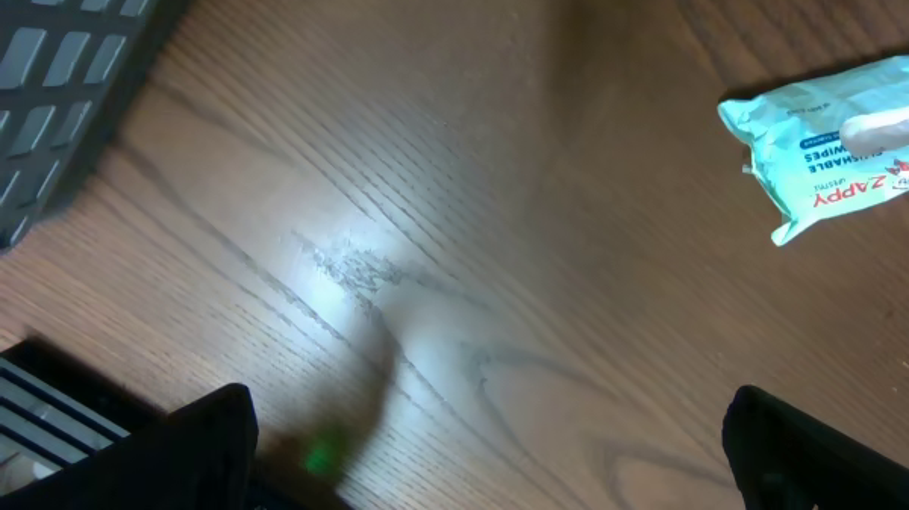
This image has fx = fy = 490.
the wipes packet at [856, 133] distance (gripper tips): 0.247 metres
